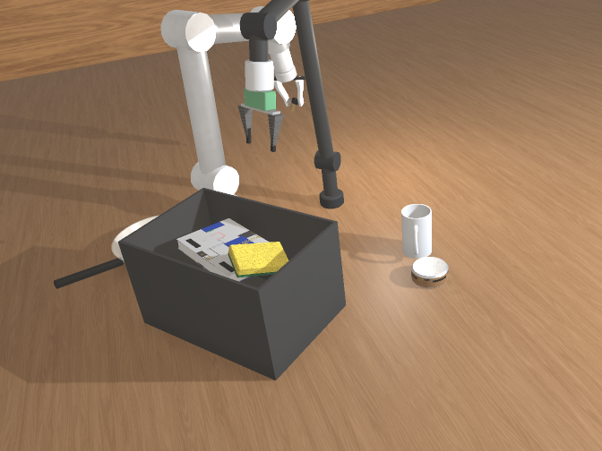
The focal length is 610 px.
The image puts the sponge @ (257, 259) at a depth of 1.20 m.
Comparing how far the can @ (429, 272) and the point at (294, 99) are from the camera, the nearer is the can @ (429, 272).
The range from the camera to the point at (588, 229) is 1.50 m.
